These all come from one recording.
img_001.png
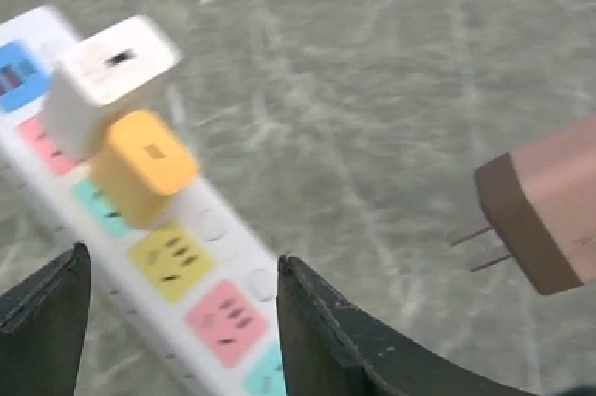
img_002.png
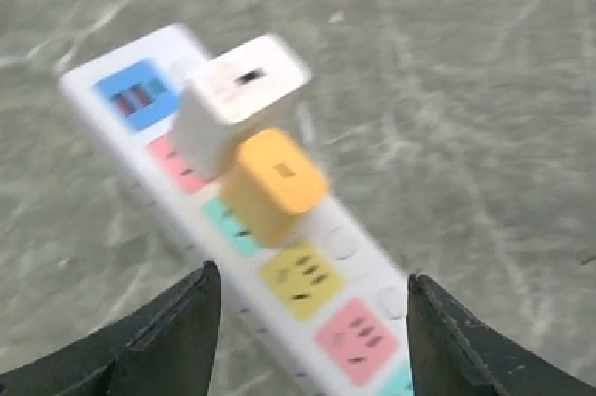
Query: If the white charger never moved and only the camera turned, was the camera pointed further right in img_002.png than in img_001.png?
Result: no
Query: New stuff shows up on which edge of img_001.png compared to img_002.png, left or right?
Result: right
